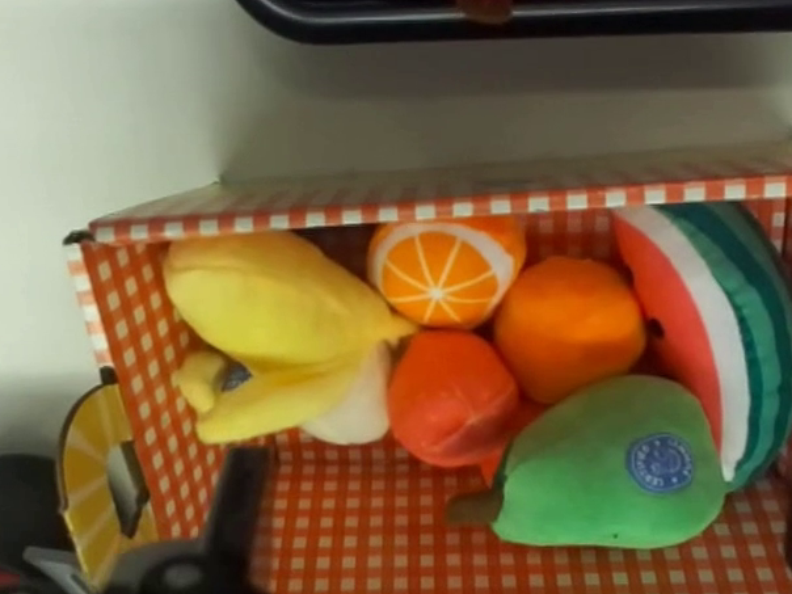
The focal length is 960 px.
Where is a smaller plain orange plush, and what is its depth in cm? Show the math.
Pixel: (571, 338)
Edge pixels: (500, 352), (633, 295)
Apparent size = √((633 - 500)² + (352 - 295)²) = 145 px
Real size ≈ 5.1 cm
Distance from the camera = focal length · real size / apparent size = 960 · 5.1 / 145 = 33.8 cm
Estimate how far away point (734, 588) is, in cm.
34.1
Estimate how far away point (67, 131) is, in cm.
38.1
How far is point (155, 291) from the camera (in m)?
0.330
